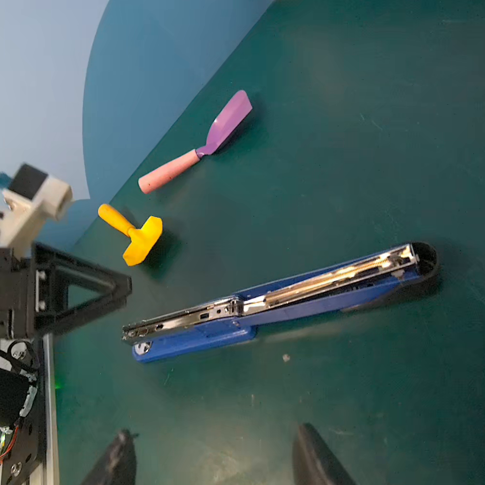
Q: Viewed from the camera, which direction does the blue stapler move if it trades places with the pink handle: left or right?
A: left
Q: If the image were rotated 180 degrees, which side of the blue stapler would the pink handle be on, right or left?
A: right
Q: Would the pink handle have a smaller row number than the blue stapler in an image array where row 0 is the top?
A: yes
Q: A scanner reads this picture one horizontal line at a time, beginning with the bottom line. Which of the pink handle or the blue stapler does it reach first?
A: the blue stapler
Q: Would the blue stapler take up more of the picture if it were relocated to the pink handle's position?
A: no
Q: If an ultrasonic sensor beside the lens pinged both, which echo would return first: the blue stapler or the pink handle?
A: the blue stapler
